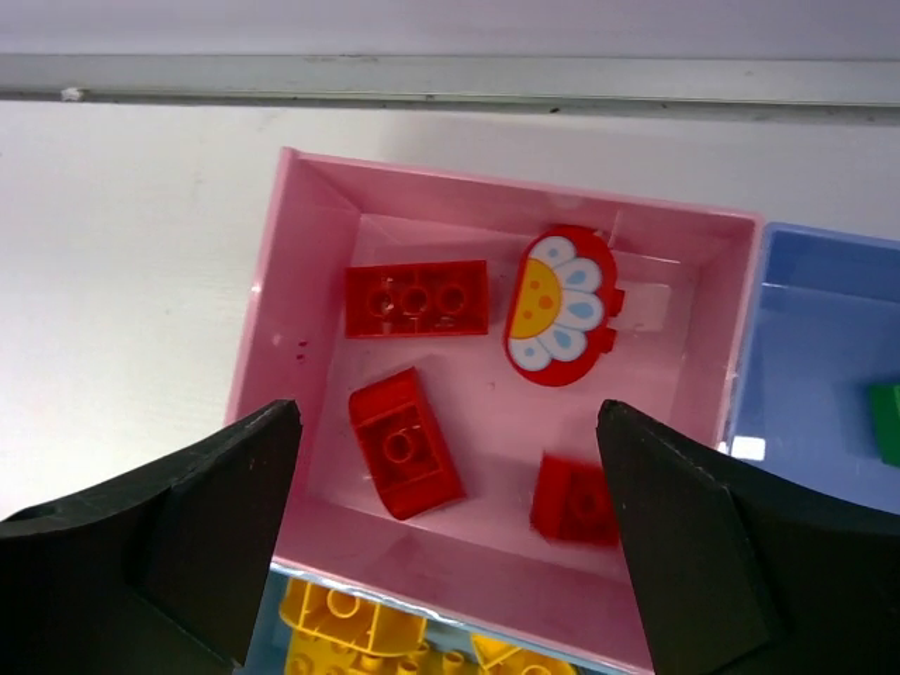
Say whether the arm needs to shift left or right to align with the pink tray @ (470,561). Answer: Right
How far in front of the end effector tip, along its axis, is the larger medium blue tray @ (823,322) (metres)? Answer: 0.072 m
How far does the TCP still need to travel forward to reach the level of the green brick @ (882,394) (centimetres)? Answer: 4.2 cm
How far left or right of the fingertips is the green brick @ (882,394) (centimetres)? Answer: 17.0 cm right
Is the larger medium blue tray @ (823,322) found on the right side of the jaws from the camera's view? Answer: Yep
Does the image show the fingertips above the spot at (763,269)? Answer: Nope
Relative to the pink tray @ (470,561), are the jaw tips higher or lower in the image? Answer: Higher
